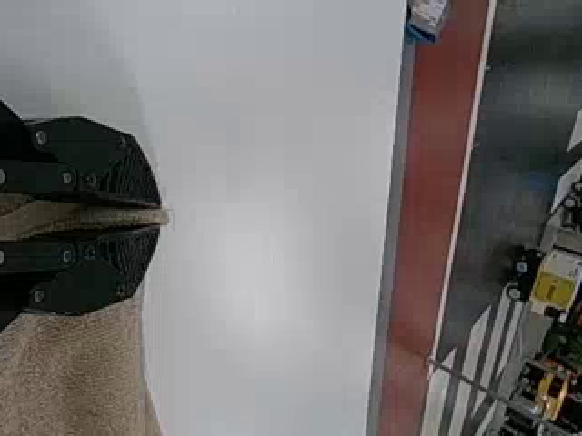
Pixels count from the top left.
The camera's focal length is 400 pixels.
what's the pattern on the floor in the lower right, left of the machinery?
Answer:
It has dark and white diagonal stripes.
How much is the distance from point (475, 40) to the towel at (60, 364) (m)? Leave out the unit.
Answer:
2.772
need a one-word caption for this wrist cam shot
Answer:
Gripping
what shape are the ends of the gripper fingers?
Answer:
They're angular and faceted, tapering toward the tip.
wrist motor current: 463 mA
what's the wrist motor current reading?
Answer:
463 mA
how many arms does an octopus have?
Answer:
An octopus has eight arms.
